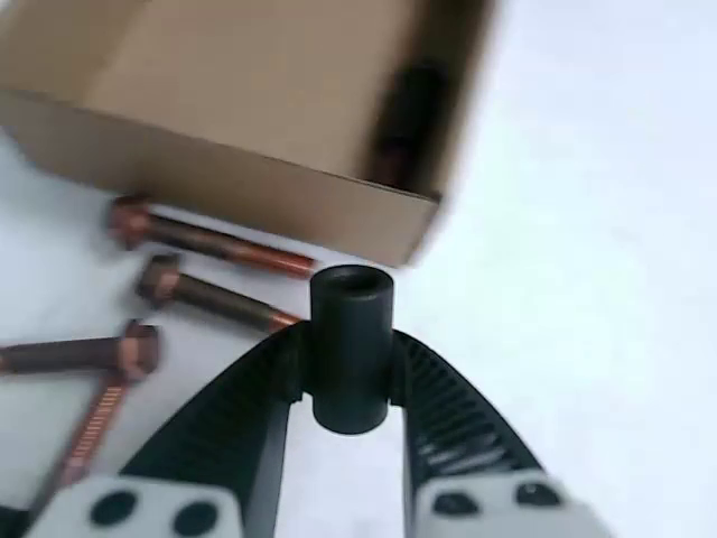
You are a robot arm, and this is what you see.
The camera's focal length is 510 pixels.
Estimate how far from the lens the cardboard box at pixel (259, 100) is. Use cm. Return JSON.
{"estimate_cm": 20.7}

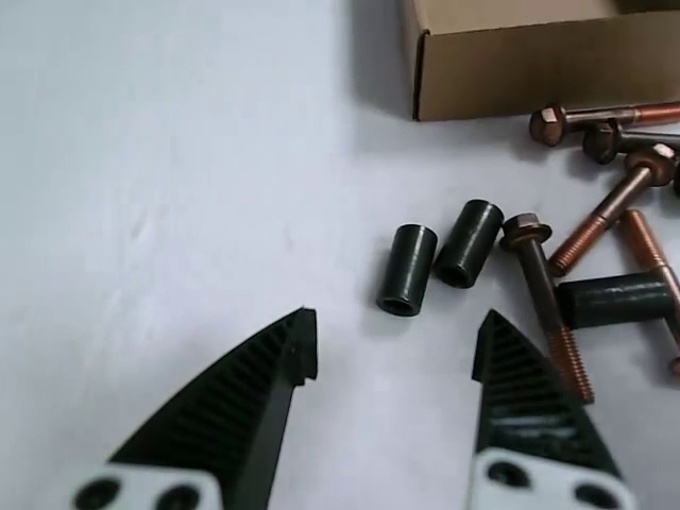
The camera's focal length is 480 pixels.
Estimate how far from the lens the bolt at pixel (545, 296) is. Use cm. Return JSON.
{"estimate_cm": 17.4}

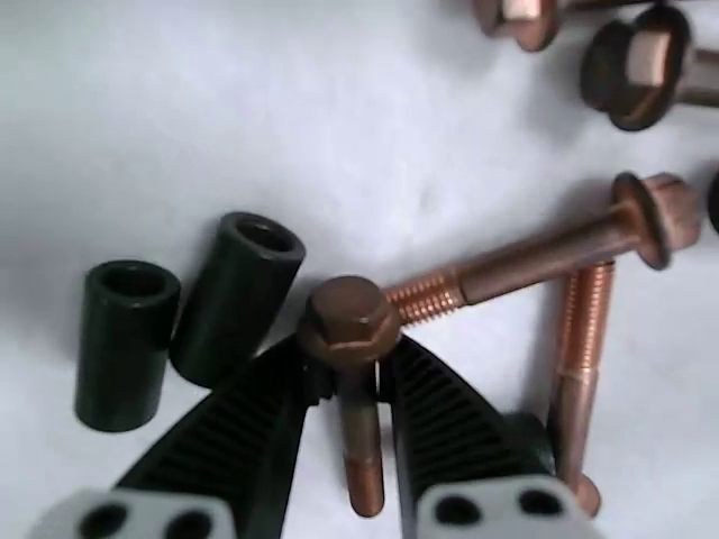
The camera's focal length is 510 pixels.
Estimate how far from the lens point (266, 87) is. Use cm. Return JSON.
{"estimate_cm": 9.2}

